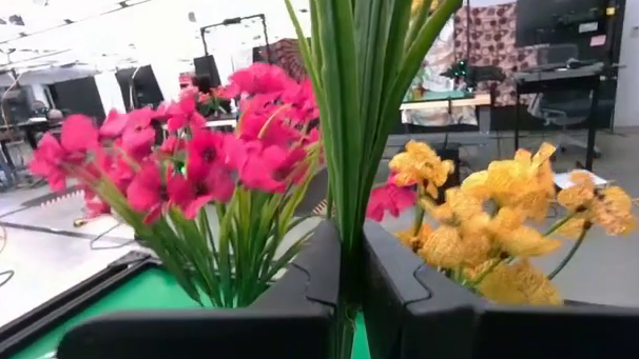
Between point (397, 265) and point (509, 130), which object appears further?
point (509, 130)

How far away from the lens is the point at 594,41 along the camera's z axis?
7.233ft

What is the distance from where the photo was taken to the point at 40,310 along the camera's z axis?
581 mm

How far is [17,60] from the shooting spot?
3.966m

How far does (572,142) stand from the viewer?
3300mm

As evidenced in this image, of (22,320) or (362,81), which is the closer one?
(362,81)

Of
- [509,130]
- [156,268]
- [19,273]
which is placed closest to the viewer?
[156,268]

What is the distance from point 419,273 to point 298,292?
24mm

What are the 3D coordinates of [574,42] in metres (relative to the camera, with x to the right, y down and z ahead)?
(1.700, -0.915, 2.242)

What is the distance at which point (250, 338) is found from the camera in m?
0.034

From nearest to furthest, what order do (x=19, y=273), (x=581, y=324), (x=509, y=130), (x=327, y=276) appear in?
(x=581, y=324) < (x=327, y=276) < (x=19, y=273) < (x=509, y=130)

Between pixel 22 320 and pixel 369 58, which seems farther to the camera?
pixel 22 320

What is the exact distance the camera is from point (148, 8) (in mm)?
4015

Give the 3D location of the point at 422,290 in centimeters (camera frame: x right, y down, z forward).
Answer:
(1.9, 2.0, 6.2)

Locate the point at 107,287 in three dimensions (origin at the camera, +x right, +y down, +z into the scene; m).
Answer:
(-0.398, 0.203, 0.634)

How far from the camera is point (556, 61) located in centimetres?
233.1

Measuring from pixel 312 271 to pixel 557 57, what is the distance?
2.913 metres

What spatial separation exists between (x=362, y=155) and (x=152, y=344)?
0.068 metres

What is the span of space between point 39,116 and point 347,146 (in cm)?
538.1

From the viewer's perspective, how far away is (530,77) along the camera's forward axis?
2.419m

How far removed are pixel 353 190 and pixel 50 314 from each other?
0.703 m

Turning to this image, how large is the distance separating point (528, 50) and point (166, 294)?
2.705m

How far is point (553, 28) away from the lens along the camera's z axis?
2227 mm
